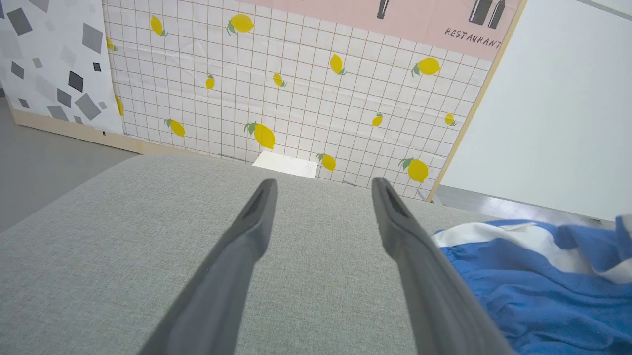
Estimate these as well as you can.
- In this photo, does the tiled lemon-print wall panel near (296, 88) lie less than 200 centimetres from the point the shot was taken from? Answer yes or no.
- yes
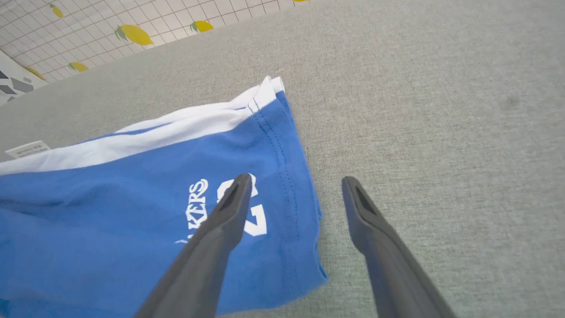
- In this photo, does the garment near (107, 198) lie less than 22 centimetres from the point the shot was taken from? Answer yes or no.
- yes
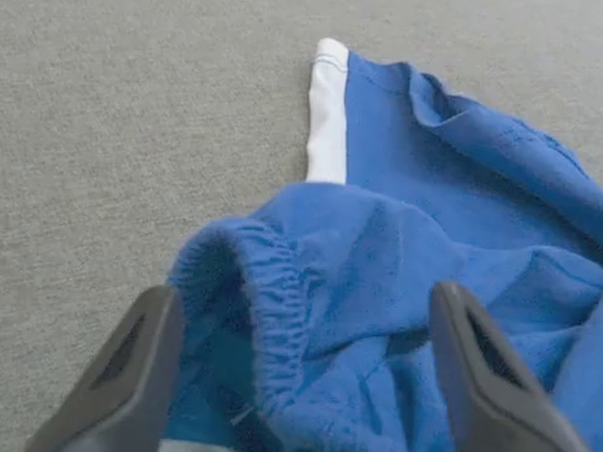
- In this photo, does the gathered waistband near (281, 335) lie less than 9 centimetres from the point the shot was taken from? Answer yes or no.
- no
